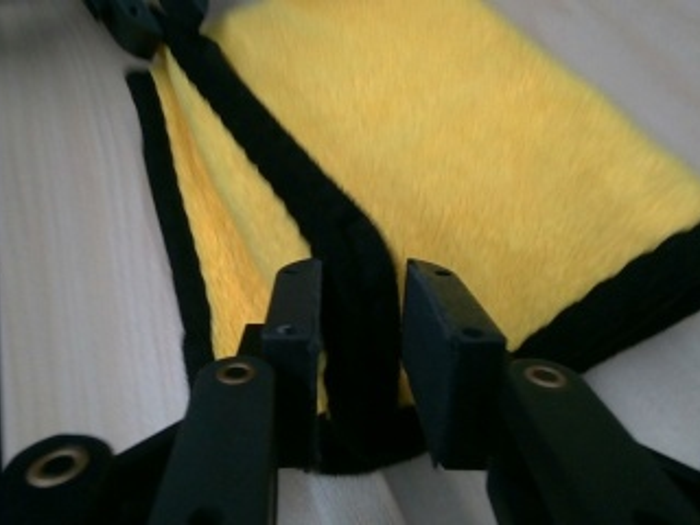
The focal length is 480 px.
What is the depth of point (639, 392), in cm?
12.1
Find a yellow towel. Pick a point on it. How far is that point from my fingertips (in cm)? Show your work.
Where the fingertips would meet: pixel (351, 290), depth ≈ 11.2 cm
Yellow towel: pixel (480, 158), depth ≈ 15.8 cm
Forward = object depth - fingertip depth = 15.8 - 11.2 = 4.6 cm
Right of the fingertips ≈ 4.7 cm
Down from the fingertips ≈ -4.1 cm
Straight-line distance = √(forward² + right² + down²) = √(4.6² + 4.7² + (-4.1)²) = 7.7 cm
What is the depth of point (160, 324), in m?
0.16
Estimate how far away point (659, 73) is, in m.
0.17
